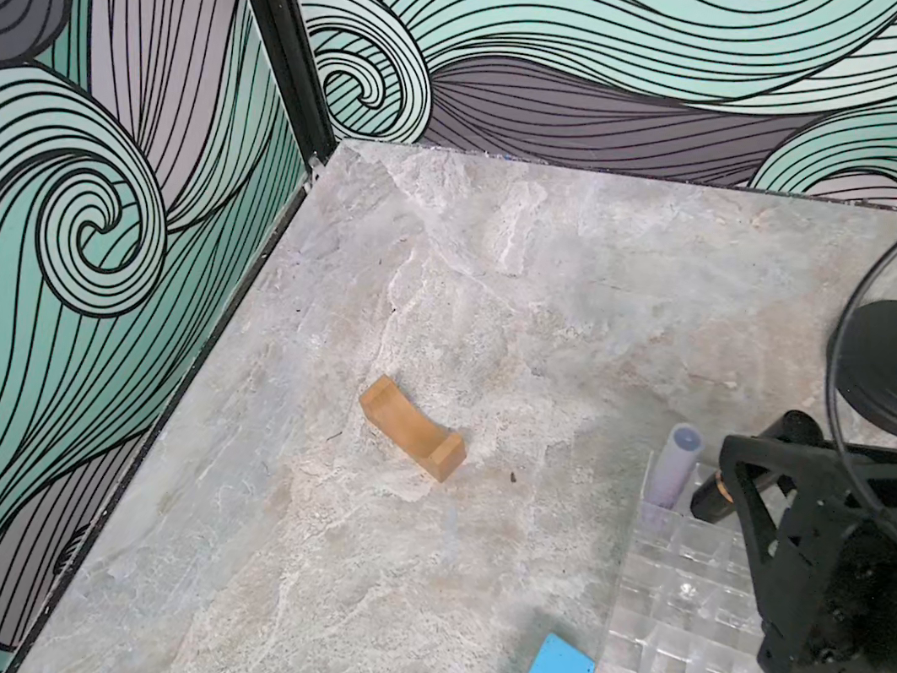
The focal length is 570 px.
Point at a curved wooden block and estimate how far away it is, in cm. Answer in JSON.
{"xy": [412, 427], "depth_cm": 38.3}
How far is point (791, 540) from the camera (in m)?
0.203
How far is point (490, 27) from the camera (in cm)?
49.2
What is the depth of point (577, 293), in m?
0.461
